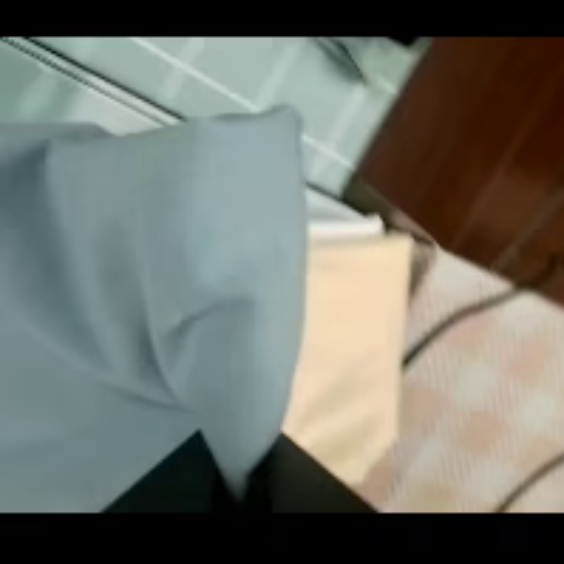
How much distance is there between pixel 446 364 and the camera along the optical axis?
0.533 m

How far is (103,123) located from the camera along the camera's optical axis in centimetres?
38.8

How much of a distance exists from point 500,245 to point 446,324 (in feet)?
4.330

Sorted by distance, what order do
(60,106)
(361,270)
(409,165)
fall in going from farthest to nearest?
(409,165), (361,270), (60,106)

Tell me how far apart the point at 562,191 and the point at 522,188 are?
0.122 metres

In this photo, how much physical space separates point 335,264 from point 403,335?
8.6 centimetres

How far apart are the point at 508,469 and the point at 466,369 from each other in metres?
0.110

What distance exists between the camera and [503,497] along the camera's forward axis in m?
0.584

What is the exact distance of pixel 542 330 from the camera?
1.835 feet

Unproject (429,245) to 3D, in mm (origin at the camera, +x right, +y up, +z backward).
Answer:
(110, 27, -502)

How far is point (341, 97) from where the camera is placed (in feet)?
1.441

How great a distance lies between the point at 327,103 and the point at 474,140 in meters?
1.324

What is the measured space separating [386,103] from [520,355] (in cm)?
24.6

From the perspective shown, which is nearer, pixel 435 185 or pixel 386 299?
pixel 386 299

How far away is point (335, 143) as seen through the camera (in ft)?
1.459

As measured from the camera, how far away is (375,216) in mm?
475

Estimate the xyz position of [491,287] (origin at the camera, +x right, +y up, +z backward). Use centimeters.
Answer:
(16.6, -0.5, -53.3)

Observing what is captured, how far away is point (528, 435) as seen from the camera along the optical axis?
57.8cm

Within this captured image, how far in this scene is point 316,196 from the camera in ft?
1.467

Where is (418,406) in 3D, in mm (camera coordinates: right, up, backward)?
(110, -101, -533)

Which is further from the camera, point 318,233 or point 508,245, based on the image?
point 508,245

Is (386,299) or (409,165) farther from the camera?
(409,165)

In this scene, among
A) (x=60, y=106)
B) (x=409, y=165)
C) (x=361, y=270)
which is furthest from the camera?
(x=409, y=165)
